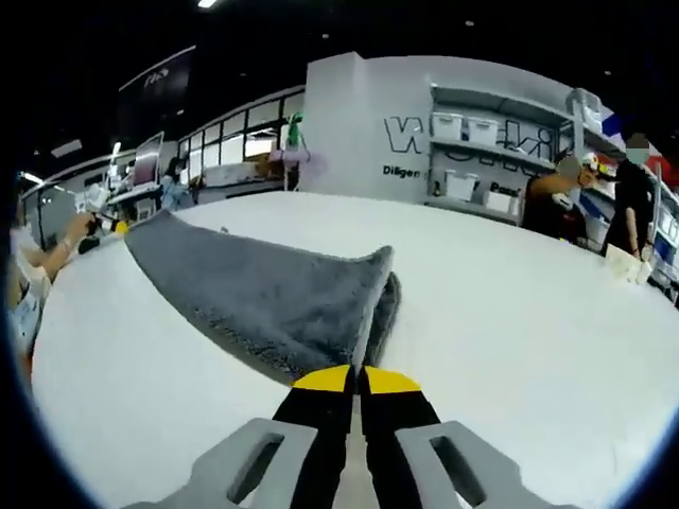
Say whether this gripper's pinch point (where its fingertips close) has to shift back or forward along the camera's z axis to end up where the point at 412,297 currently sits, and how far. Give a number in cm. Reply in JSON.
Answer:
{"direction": "forward", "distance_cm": 9.0}

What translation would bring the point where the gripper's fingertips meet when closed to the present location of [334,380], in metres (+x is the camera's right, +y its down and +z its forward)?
(-0.019, -0.005, -0.039)

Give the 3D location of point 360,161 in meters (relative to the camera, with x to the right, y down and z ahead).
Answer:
(0.097, -1.266, 2.552)

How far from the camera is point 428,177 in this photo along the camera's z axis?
7.492 feet

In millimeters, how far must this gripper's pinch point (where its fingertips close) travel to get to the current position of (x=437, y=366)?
49

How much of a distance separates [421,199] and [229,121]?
460.4cm

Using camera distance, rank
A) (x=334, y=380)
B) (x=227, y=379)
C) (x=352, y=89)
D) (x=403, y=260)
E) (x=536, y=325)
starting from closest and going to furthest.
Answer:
(x=334, y=380) < (x=227, y=379) < (x=536, y=325) < (x=403, y=260) < (x=352, y=89)

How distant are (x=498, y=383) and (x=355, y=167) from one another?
2.79 m

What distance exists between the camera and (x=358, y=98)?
221.2 centimetres

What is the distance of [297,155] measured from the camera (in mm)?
2262

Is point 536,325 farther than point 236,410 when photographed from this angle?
Yes

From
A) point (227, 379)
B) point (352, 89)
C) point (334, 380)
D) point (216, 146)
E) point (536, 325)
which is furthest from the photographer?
point (216, 146)

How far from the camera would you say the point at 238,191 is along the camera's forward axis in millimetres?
2144

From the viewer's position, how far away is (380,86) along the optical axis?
207.9 centimetres

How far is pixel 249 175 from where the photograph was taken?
95.35 inches

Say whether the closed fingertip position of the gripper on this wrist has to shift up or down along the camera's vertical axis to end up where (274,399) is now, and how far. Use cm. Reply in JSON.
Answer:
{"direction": "down", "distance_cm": 2.1}

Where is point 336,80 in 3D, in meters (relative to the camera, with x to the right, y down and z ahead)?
(-0.198, -2.373, 2.154)

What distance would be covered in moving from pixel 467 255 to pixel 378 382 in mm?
327

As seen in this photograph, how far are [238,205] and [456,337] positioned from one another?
2.823 feet

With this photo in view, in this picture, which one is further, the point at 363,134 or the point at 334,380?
the point at 363,134

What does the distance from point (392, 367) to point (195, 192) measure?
3.02 metres

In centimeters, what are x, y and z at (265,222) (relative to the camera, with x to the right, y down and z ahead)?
(-20.5, -10.1, 49.9)

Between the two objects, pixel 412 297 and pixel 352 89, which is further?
pixel 352 89

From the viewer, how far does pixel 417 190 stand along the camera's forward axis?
2429 millimetres

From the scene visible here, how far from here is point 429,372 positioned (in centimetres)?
12.9

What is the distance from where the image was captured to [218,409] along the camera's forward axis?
0.09m

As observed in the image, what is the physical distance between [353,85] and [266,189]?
5.703ft
